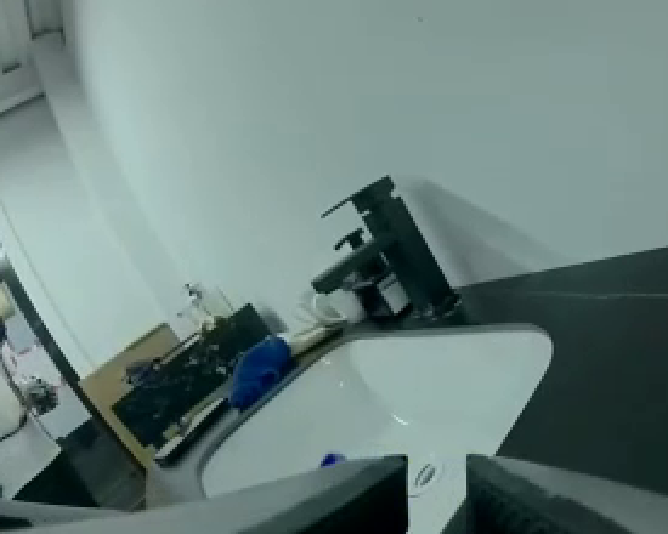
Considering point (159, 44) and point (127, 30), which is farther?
point (127, 30)

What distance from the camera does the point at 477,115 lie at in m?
0.332

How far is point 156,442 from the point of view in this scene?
982 millimetres

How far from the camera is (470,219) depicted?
40.7 centimetres

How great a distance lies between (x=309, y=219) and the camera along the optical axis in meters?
0.669

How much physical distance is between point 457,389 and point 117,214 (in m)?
2.152

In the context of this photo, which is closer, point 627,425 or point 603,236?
point 627,425

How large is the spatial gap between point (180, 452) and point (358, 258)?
1.420ft

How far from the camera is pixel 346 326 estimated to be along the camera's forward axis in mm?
647

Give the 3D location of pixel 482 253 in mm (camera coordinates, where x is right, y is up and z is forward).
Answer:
(179, 18, 420)

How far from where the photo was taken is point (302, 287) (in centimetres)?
83.1

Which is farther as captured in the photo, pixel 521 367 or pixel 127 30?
pixel 127 30

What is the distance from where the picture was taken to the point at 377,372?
0.548 meters

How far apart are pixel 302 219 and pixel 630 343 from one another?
0.578 meters

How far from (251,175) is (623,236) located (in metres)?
0.672

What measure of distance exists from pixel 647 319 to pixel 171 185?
1350mm

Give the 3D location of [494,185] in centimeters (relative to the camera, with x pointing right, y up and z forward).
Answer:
(16.6, 8.9, 35.8)

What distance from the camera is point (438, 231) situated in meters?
0.454

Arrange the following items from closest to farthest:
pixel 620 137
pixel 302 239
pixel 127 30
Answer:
1. pixel 620 137
2. pixel 302 239
3. pixel 127 30

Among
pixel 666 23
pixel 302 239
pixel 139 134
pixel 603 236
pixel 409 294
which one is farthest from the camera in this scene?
pixel 139 134

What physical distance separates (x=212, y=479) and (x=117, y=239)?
192.4cm

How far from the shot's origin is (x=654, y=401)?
13.8cm

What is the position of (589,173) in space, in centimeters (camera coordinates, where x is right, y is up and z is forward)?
(22.3, 8.9, 27.1)
